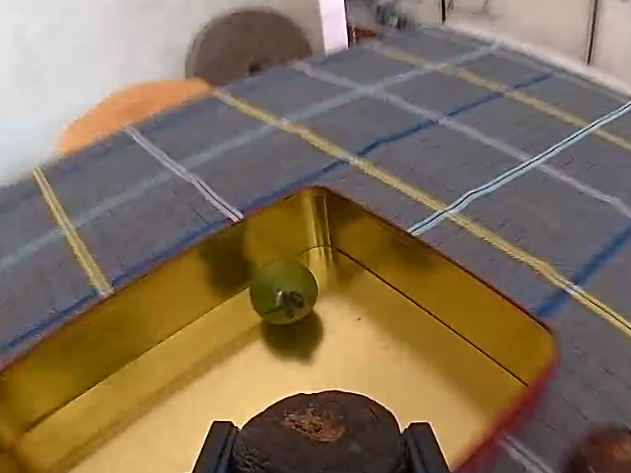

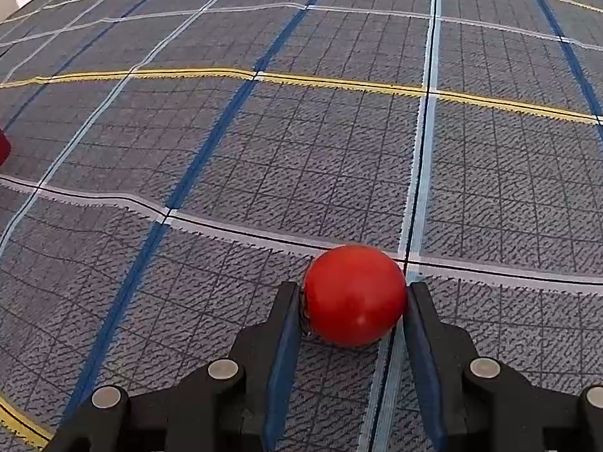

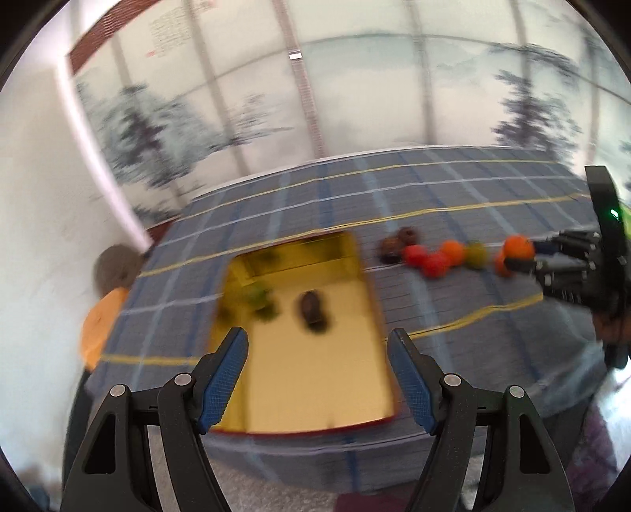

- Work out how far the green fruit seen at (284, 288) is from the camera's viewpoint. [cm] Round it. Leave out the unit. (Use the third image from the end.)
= 26
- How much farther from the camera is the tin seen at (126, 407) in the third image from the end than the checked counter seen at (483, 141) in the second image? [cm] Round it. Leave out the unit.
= 7
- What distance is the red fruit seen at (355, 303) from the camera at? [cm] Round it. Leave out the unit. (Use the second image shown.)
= 10
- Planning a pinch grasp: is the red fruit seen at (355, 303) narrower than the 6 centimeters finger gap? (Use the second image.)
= Yep
